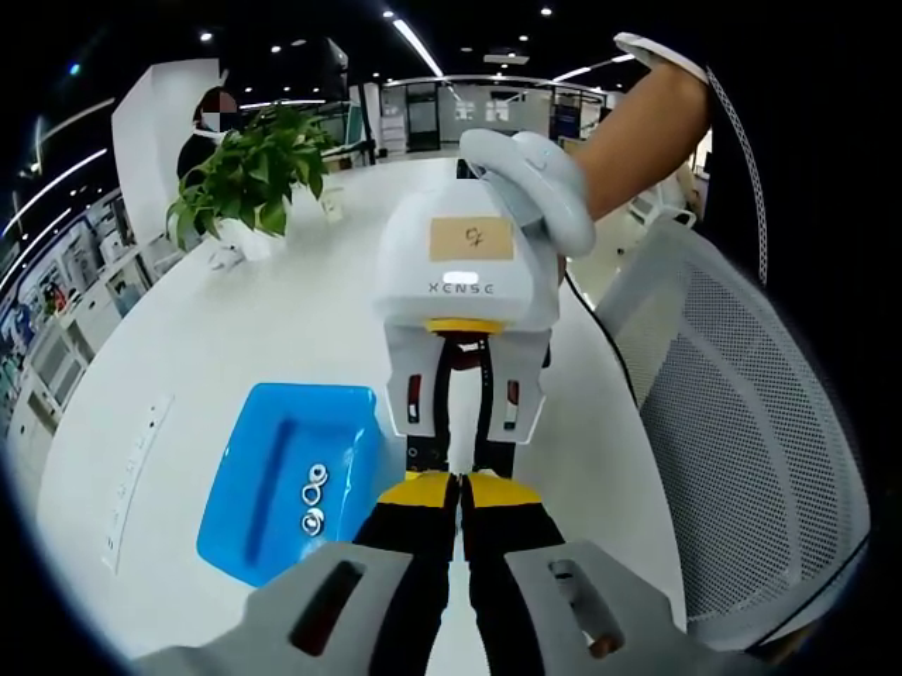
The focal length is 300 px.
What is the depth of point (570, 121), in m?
4.160
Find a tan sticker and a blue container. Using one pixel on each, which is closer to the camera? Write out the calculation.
Tan sticker: at (474, 238), depth ≈ 8.8 cm
Blue container: at (292, 428), depth ≈ 24.5 cm
Depths: 8.8 < 24.5
Closer: tan sticker
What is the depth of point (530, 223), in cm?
9.5
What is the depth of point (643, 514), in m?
0.173
